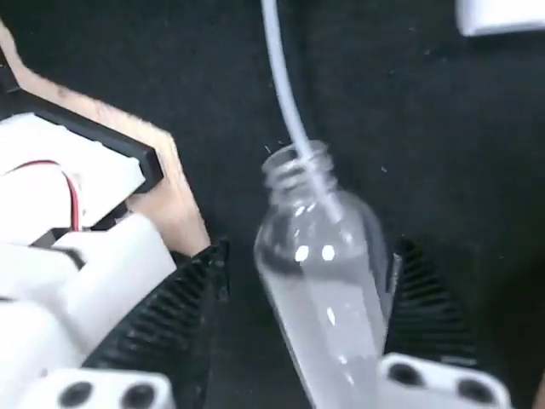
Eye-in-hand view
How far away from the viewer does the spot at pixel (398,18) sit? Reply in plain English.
The camera is separated from the spot at pixel (398,18) by 4.2 inches.
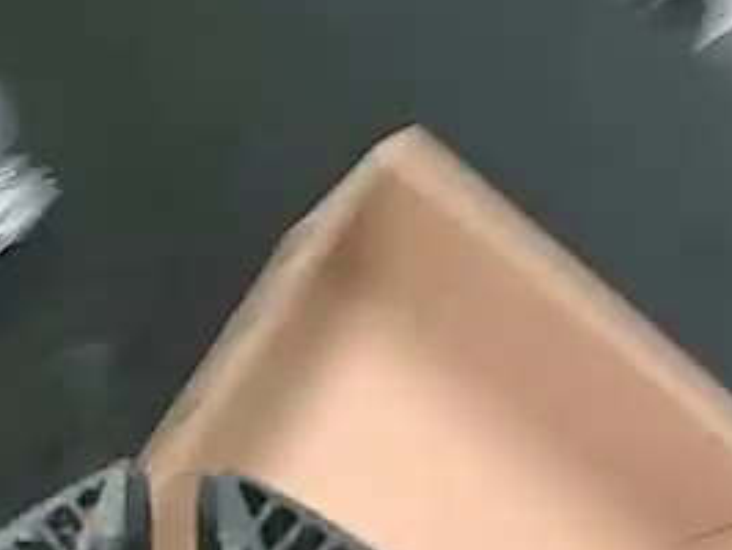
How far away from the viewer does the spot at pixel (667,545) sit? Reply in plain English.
The camera is separated from the spot at pixel (667,545) by 14.7 inches.
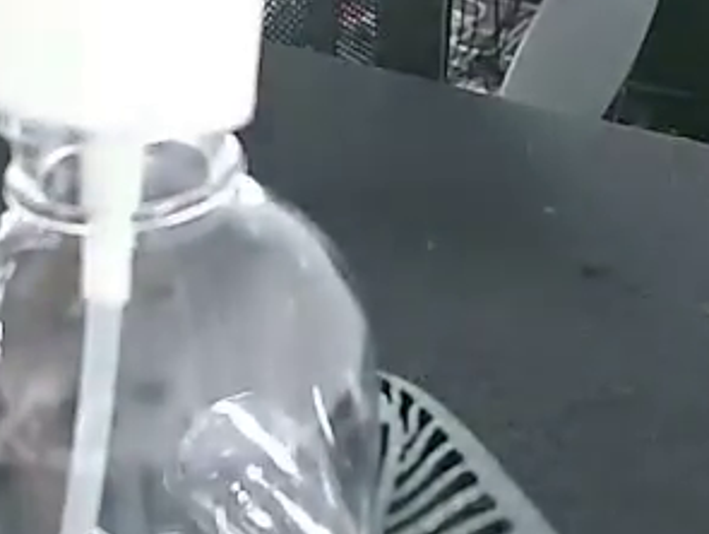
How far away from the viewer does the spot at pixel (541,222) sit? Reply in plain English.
The camera is separated from the spot at pixel (541,222) by 16.4 inches.
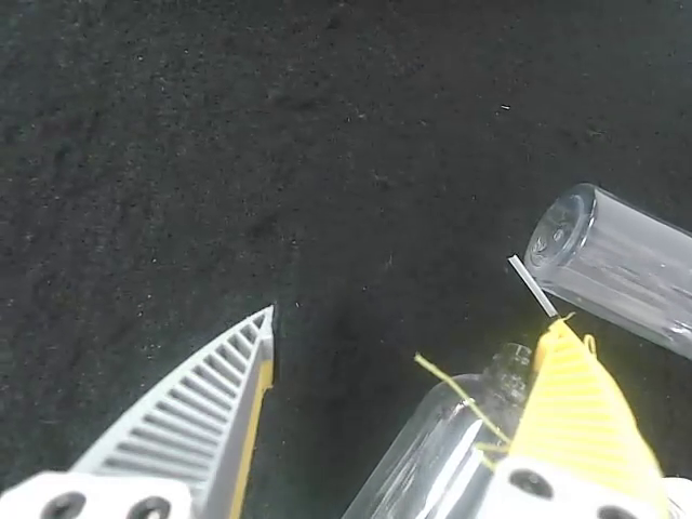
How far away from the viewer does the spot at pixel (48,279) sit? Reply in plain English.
The camera is separated from the spot at pixel (48,279) by 6.8 inches.
